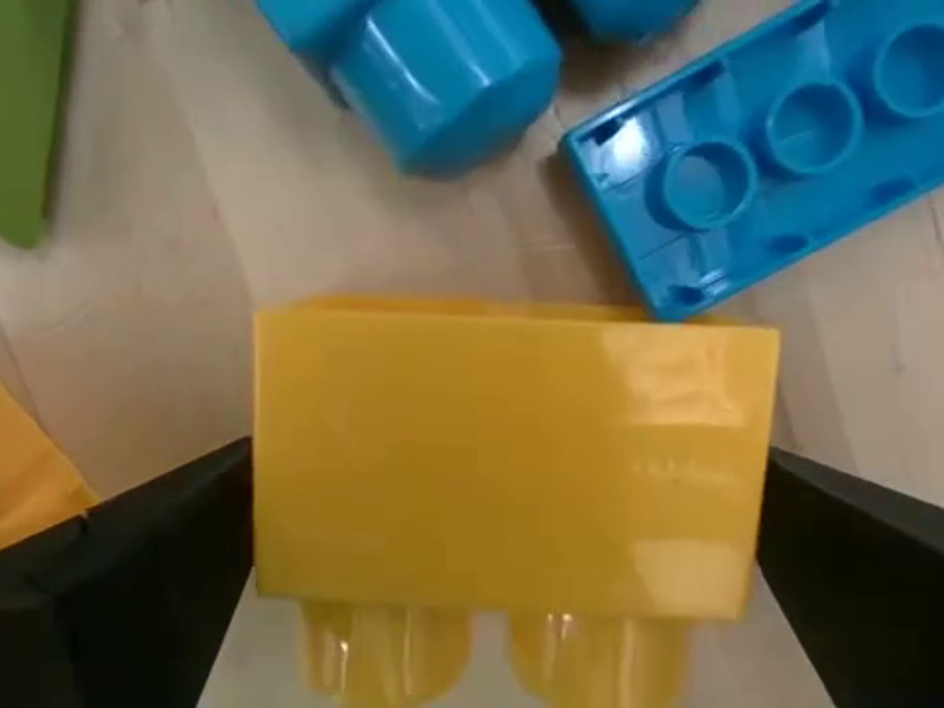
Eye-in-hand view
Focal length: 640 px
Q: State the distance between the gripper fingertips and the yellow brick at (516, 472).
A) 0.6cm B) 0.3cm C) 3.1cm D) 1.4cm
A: C) 3.1cm
